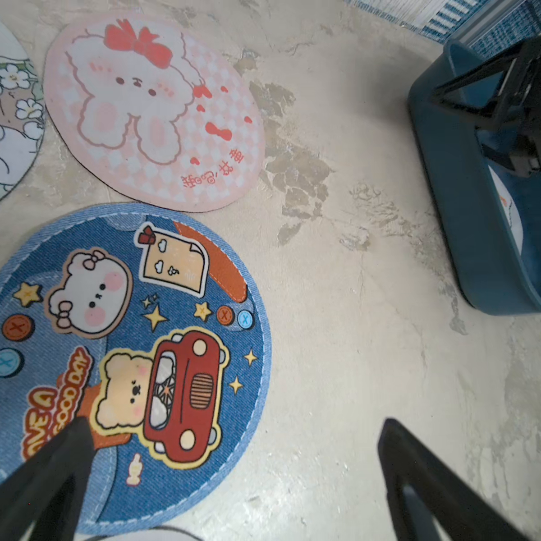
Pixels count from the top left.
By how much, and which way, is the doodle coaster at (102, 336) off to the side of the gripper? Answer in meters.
It comes to 0.084 meters to the left.

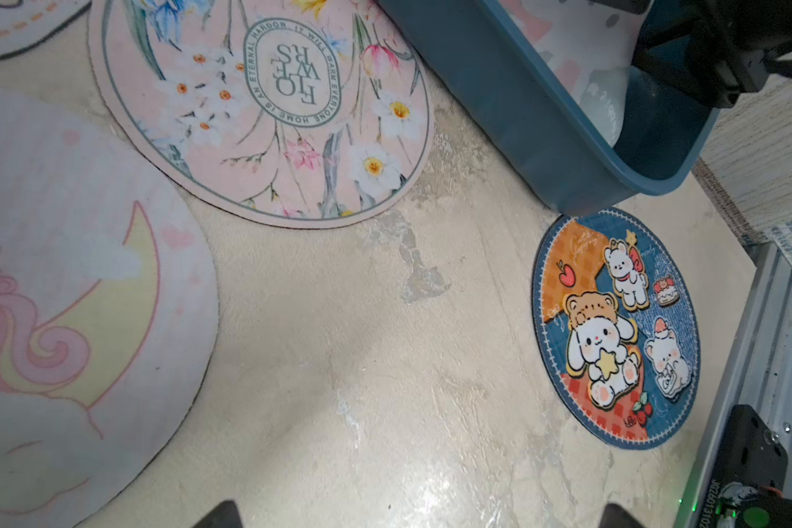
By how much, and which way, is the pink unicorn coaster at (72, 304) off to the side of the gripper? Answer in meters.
It comes to 0.145 meters to the left.

